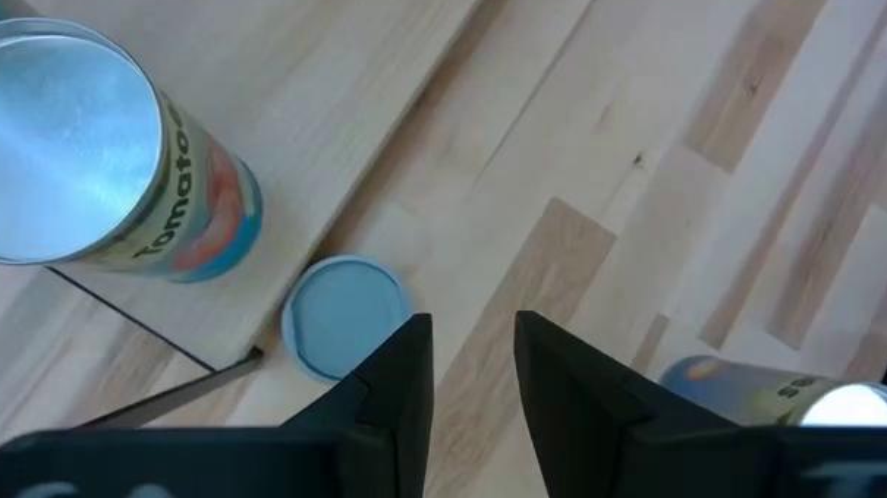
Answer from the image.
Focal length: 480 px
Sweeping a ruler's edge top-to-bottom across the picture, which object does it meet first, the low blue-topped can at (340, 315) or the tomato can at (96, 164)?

the tomato can

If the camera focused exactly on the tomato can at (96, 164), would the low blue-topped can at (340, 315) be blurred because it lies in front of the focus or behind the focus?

behind the focus

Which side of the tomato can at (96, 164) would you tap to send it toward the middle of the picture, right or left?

left

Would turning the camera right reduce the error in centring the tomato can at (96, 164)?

no

